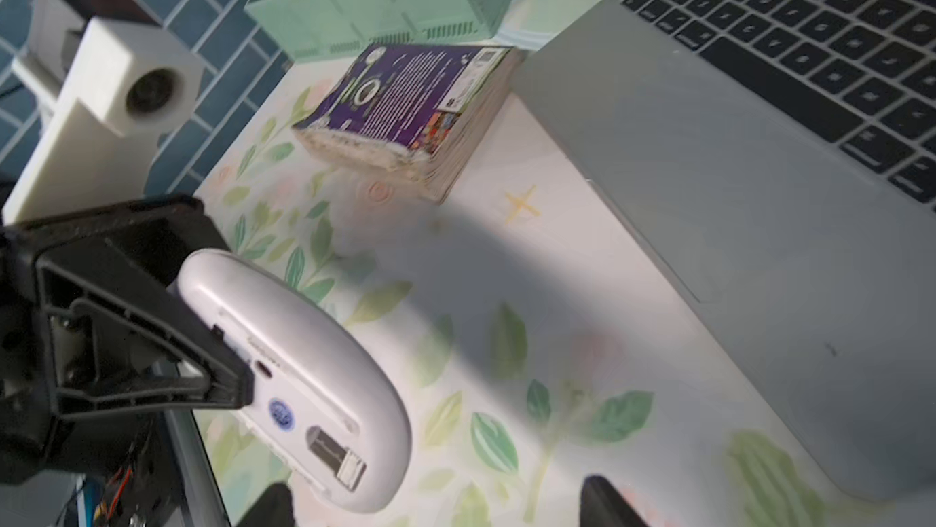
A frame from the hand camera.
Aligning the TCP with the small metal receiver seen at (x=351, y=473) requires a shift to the left.
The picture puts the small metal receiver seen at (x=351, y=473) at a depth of fifteen centimetres.
